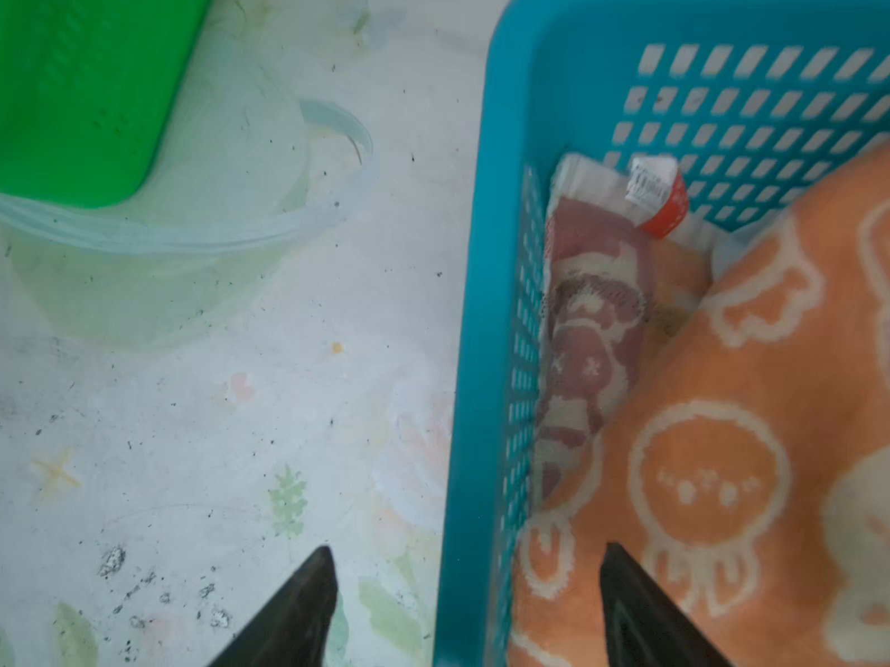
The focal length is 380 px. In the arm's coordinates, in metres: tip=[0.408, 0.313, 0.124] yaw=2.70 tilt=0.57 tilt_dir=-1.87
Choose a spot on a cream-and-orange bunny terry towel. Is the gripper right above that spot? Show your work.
Cream-and-orange bunny terry towel: at (797, 469)
Where the gripper would land: (465, 559)
Offset right in the picture ≈ 0.099 m
Offset up in the picture ≈ 0.017 m
Picture right, in the arm's axes = (cos(yaw), sin(yaw)) = (cos(2.70), sin(2.70)) = (-0.904, 0.427)
Picture up, in the arm's axes = (-sin(yaw), cos(yaw)) = (-0.427, -0.904)
Move = offset right × picture right + offset up × picture up = 0.099 × (-0.904, 0.427) + 0.017 × (-0.427, -0.904) = (-0.097, 0.027) m
Goal = tip + move = (0.408, 0.313) + (-0.097, 0.027) = (0.311, 0.340) m
Distance to move = √((-0.097)² + 0.027²) = 0.101 m
Lined up (within 0.02 m)? 0.101 ≥ 0.02, so no
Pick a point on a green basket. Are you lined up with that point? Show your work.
Green basket: at (62, 71)
Where the gripper would land: (465, 559)
Offset right in the picture ≈ -0.175 m
Offset up in the picture ≈ 0.168 m
Picture right, in the arm's axes = (cos(yaw), sin(yaw)) = (cos(2.70), sin(2.70)) = (-0.904, 0.427)
Picture up, in the arm's axes = (-sin(yaw), cos(yaw)) = (-0.427, -0.904)
Move = offset right × picture right + offset up × picture up = -0.175 × (-0.904, 0.427) + 0.168 × (-0.427, -0.904) = (0.086, -0.227) m
Goal = tip + move = (0.408, 0.313) + (0.086, -0.227) = (0.494, 0.086) m
Distance to move = √(0.086² + (-0.227)²) = 0.243 m
Lined up (within 0.02 m)? 0.243 ≥ 0.02, so no
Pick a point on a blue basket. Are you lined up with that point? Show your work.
Blue basket: at (760, 87)
Where the gripper would land: (465, 559)
Offset right in the picture ≈ 0.101 m
Offset up in the picture ≈ 0.137 m
Picture right, in the arm's axes = (cos(yaw), sin(yaw)) = (cos(2.70), sin(2.70)) = (-0.904, 0.427)
Picture up, in the arm's axes = (-sin(yaw), cos(yaw)) = (-0.427, -0.904)
Move = offset right × picture right + offset up × picture up = 0.101 × (-0.904, 0.427) + 0.137 × (-0.427, -0.904) = (-0.150, -0.081) m
Goal = tip + move = (0.408, 0.313) + (-0.150, -0.081) = (0.258, 0.232) m
Distance to move = √((-0.150)² + (-0.081)²) = 0.170 m
Lined up (within 0.02 m)? 0.170 ≥ 0.02, so no
